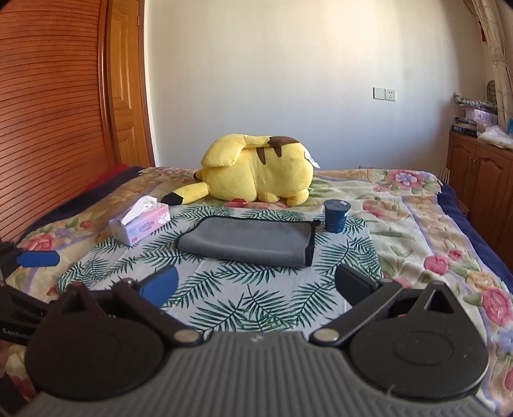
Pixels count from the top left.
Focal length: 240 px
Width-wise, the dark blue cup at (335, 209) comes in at 5.3cm.
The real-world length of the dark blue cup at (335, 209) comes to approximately 8.0cm.
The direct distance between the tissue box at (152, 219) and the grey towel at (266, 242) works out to 30.1cm.
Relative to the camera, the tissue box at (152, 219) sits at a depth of 57.2cm.
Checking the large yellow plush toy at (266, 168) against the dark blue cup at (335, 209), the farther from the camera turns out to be the large yellow plush toy.
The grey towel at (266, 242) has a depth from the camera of 50.6cm.
